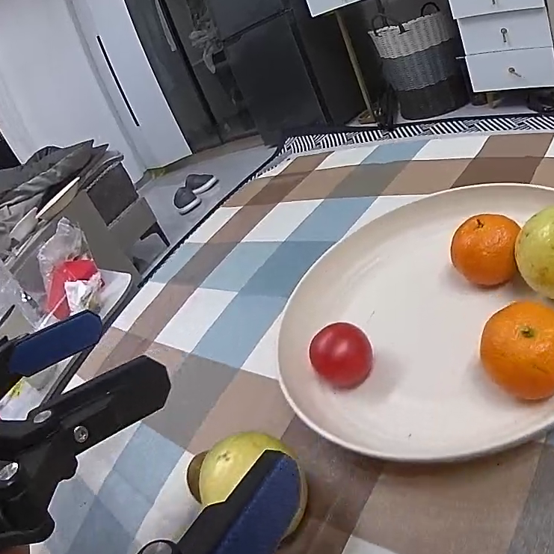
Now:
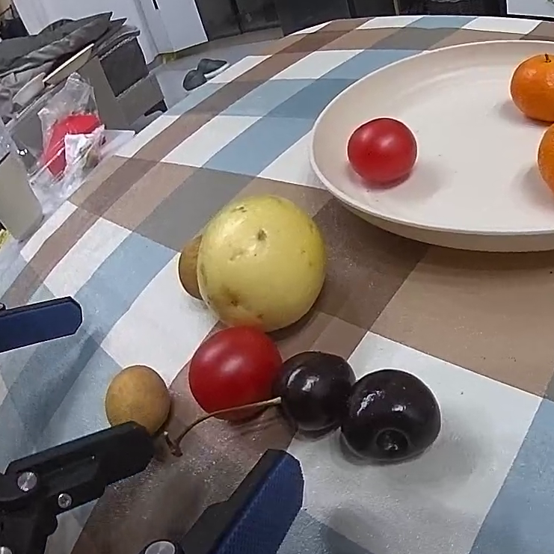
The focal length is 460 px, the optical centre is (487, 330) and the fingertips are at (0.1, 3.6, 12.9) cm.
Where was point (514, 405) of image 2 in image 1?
out of view
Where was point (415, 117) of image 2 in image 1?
[367, 301]
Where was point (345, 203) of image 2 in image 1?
[311, 427]
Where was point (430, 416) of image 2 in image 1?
out of view
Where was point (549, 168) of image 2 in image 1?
[490, 368]
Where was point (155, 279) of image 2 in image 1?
[168, 481]
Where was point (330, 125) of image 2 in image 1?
[292, 323]
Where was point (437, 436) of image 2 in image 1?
out of view
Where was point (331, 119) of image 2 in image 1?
[293, 314]
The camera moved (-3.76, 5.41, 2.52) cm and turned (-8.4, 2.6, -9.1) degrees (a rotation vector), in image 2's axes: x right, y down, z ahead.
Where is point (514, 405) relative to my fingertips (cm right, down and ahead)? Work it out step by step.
Match in image 1: out of view, so can't triangulate
Depth by eye ≈ 15.2 cm
Right of the camera = (x - centre x) × depth / focal length = (514 - 487) × 15.2 / 460 = 0.9 cm
Down from the camera = (y - centre y) × depth / focal length = (405 - 330) × 15.2 / 460 = 2.5 cm
Offset = (right, down, depth) - fingertips = (0.9, 2.5, 15.2) - (0.1, 3.6, 12.9) = (0.8, -1.1, 2.3) cm
Between the fingers? no
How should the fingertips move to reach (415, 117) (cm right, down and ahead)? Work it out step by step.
Match in image 1: (367, 301)
Lens distortion: too large to triangulate
Depth by eye ≈ 26.7 cm
Right of the camera ≈ -4.6 cm
Down from the camera ≈ -13.5 cm
Offset = (right, down, depth) - fingertips = (-4.6, -13.5, 26.7) - (0.1, 3.6, 12.9) = (-4.7, -17.1, 13.8) cm
Between the fingers? no
